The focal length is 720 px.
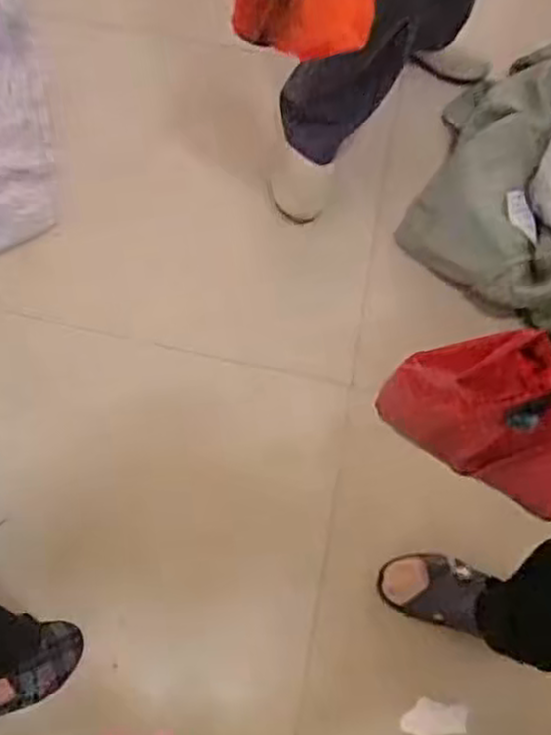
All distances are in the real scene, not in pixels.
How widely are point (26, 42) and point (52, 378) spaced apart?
68.1cm

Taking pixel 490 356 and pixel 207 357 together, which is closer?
pixel 490 356

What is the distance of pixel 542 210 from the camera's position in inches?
46.82

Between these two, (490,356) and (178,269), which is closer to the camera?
(490,356)

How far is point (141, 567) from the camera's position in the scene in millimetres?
981

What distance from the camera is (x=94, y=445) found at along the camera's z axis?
102.0cm

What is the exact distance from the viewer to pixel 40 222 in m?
1.120

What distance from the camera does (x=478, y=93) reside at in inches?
53.30

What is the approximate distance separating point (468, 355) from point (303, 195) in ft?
2.048

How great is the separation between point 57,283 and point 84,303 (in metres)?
0.055

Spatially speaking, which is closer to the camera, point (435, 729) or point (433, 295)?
point (435, 729)

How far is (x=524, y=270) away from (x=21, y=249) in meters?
0.741

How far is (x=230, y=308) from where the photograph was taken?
1.150 m

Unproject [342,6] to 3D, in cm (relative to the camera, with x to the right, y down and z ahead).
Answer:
(6.2, -38.3, 81.6)

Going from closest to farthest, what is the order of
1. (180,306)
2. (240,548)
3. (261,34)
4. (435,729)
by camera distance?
(261,34) → (435,729) → (240,548) → (180,306)

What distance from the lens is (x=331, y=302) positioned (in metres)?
1.176

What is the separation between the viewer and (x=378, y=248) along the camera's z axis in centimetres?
120.2

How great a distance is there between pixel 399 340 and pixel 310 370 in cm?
14.0

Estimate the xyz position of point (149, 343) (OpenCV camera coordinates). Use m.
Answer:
(-0.201, -0.035, 1.100)

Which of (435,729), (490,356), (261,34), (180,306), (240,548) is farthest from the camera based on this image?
(180,306)

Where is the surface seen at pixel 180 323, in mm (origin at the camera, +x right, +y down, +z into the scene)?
(-156, -66, 1124)

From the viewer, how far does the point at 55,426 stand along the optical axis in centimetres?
100.8

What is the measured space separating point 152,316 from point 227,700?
570mm
